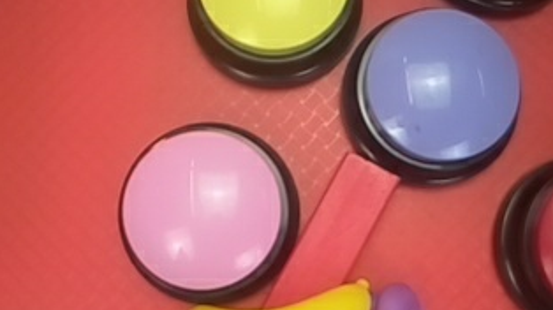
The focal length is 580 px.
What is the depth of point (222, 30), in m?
0.264
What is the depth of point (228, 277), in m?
0.258
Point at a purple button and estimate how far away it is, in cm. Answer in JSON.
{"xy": [437, 87], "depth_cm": 26.2}
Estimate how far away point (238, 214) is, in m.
0.258
